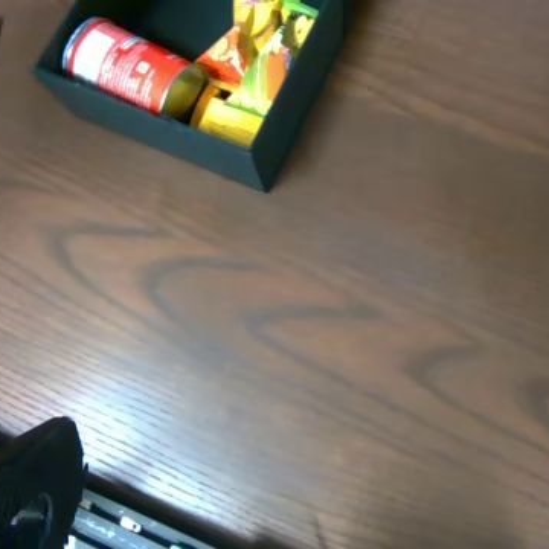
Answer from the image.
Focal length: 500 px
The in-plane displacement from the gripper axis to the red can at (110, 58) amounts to 16.6 centimetres to the left and 6.3 centimetres up.
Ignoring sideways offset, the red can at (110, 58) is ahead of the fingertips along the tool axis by 35.7 centimetres.
